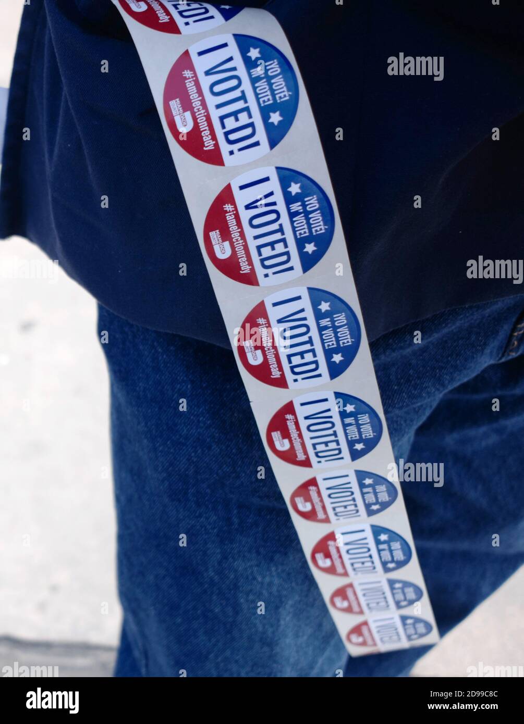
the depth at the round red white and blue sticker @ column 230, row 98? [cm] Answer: 38.0 cm
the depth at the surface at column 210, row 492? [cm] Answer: 46.4 cm
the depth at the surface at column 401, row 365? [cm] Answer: 43.3 cm
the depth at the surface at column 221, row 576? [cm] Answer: 48.2 cm
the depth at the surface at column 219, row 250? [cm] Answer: 39.4 cm
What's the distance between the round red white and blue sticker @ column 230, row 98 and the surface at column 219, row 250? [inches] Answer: 2.2 in
